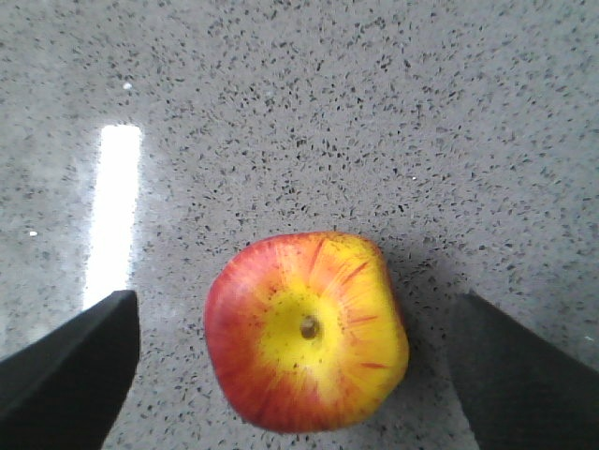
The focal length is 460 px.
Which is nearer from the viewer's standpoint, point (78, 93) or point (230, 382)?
point (230, 382)

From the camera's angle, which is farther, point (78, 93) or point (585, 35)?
point (78, 93)

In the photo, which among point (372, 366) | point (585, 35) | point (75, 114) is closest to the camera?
point (372, 366)

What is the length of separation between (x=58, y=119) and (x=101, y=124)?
22mm

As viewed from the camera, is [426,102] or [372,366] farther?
[426,102]

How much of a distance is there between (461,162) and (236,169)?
9.9 centimetres

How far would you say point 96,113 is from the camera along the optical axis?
22.3cm

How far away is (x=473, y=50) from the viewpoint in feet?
0.677

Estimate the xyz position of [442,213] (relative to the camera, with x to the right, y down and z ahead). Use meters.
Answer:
(0.061, 0.001, 0.198)

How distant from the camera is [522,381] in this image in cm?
7.9

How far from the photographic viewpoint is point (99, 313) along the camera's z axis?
9.9 cm

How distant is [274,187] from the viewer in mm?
208

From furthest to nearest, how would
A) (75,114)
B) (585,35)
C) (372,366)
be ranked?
(75,114) → (585,35) → (372,366)

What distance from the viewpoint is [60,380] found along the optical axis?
0.256ft

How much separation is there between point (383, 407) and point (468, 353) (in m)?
0.102

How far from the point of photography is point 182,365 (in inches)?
7.94

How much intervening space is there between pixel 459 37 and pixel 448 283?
0.109 meters

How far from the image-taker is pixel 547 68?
0.201 metres

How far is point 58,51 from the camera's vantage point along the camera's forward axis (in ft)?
0.758

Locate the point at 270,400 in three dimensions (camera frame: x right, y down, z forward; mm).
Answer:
(-8, 55, 134)

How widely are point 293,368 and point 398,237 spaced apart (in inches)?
3.32

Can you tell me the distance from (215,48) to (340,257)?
0.135m

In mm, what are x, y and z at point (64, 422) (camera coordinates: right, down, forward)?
(-40, 36, 79)
